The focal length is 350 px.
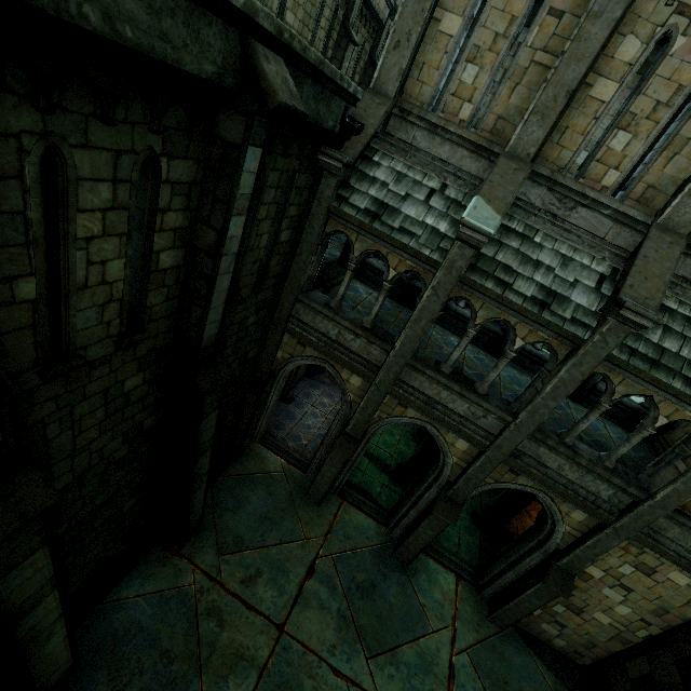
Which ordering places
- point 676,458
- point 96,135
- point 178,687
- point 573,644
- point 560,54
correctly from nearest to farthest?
point 96,135 < point 560,54 < point 178,687 < point 676,458 < point 573,644

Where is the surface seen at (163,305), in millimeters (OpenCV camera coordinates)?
(-2760, -614, 5242)

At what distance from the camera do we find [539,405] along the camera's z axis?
757cm

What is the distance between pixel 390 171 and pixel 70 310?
6.64 metres

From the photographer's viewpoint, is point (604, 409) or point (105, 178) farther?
point (604, 409)

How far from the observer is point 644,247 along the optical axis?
258 inches

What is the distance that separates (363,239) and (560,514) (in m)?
8.39

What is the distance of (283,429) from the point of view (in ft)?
43.2

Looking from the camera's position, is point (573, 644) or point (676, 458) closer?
point (676, 458)

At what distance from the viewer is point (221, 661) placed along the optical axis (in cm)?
726

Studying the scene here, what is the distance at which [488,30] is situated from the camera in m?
6.70

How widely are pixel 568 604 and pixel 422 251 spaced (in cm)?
1029

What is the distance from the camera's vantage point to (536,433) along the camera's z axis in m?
7.94

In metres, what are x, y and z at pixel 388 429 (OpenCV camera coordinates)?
(1.93, 3.78, 15.62)

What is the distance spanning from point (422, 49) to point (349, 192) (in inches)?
126

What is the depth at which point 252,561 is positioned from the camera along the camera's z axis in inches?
353

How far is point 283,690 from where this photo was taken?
7277 mm

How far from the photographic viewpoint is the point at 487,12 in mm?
6602

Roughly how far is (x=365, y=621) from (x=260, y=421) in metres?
6.18

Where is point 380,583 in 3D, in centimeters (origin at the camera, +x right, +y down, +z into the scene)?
(100, 677, 983)

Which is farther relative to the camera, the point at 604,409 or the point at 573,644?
the point at 573,644

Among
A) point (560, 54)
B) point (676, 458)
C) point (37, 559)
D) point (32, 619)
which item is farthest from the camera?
point (676, 458)

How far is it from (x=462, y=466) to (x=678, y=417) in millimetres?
4604
